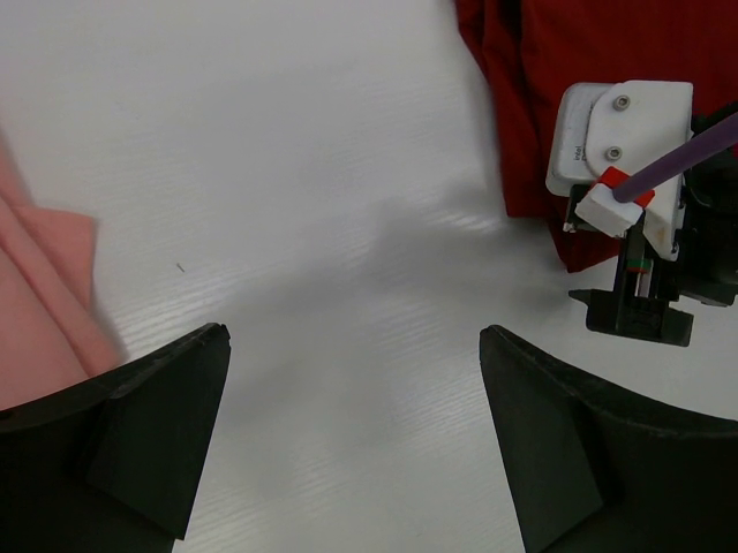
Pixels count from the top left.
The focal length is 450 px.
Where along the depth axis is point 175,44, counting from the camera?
27.2 centimetres

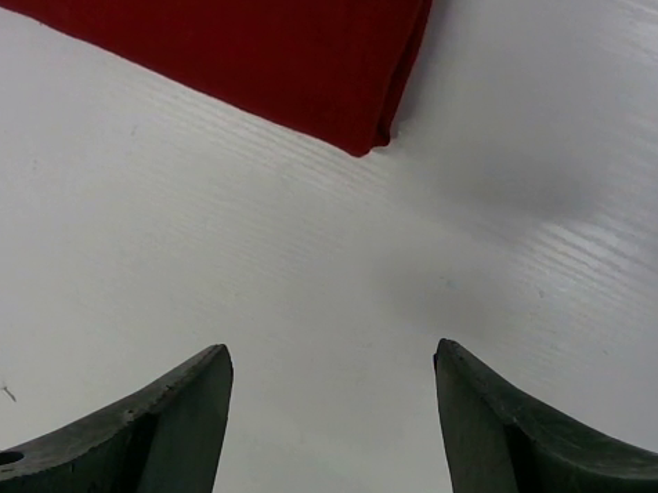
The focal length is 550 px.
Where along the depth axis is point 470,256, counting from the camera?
19.8 centimetres

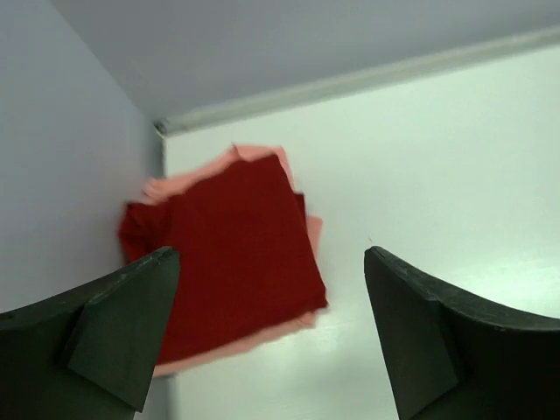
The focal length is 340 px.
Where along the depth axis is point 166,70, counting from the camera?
49.3 centimetres

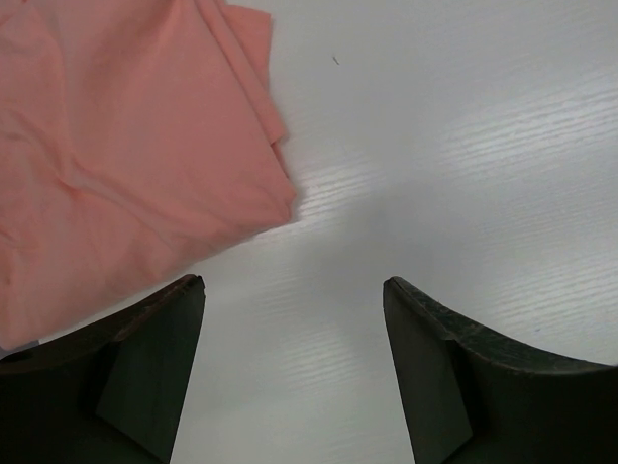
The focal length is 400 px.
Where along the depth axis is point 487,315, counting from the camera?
26.7 centimetres

